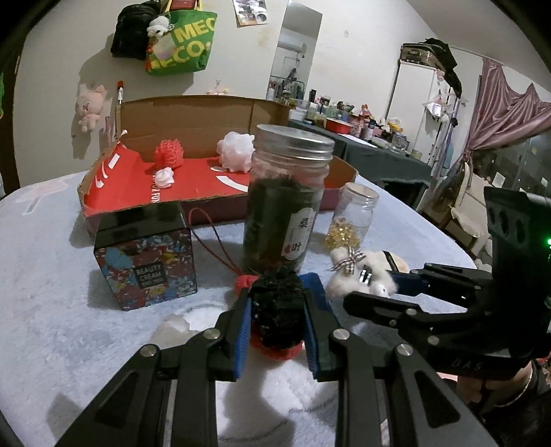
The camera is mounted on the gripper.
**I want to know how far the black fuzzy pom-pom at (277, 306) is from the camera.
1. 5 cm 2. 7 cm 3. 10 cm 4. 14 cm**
3.

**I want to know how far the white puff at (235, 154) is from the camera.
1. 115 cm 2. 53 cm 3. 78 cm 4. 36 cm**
4.

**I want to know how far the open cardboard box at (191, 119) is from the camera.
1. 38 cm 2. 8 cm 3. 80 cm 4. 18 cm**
1.

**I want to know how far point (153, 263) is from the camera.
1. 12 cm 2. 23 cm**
1.

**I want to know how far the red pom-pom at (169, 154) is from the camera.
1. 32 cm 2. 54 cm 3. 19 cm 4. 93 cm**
1.

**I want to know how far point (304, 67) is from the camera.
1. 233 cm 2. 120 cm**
2.

